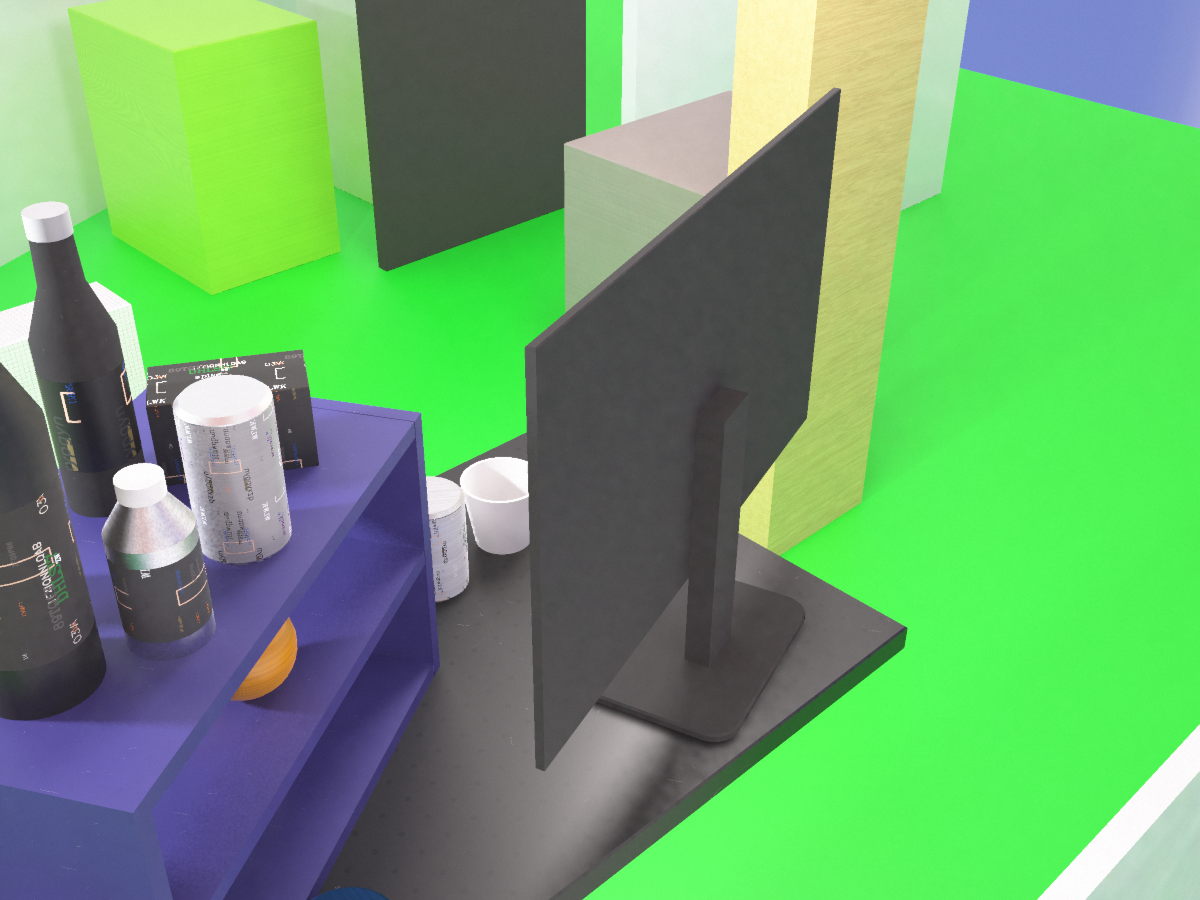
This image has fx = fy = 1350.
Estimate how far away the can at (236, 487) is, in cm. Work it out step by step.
Actual size ≈ 13.2 cm
Endpoints: (218, 376), (249, 563)
Size in the image = √((249 − 218)² + (563 − 376)²) = 190 px
Distance = focal length × actual size ÷ size in the image = 1350 × 13.2 ÷ 190 = 93.8 cm
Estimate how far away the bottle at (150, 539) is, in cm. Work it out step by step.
Actual size ≈ 13.1 cm
Endpoints: (136, 464), (174, 658)
Size in the image = √((174 − 136)² + (658 − 464)²) = 198 px
Distance = focal length × actual size ÷ size in the image = 1350 × 13.1 ÷ 198 = 89.3 cm
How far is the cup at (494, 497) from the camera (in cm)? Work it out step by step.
Actual size ≈ 10.4 cm
Endpoints: (493, 458), (496, 553)
Size in the image = √((496 − 493)² + (553 − 458)²) = 95 px
Distance = focal length × actual size ÷ size in the image = 1350 × 10.4 ÷ 95 = 147.8 cm
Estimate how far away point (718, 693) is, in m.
1.239
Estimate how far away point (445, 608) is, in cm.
135.6
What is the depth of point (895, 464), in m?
3.050
